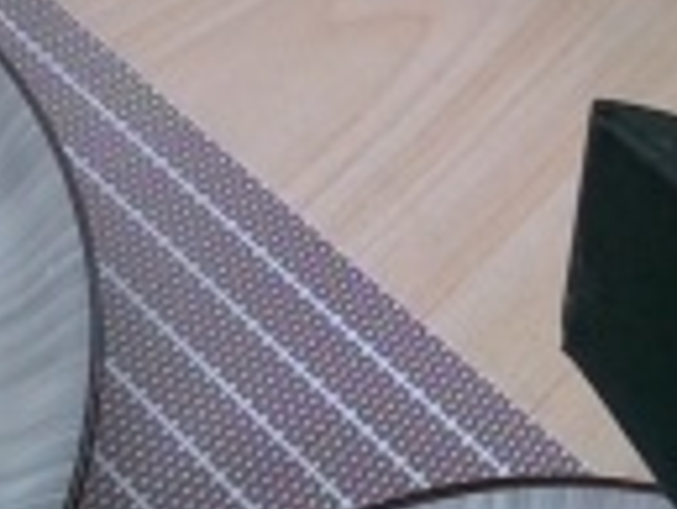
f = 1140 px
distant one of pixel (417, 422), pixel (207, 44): Pixel (207, 44).
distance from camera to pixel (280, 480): 0.195m.
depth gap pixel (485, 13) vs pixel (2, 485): 0.116m.
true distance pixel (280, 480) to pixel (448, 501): 0.045m.
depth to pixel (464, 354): 0.221m.
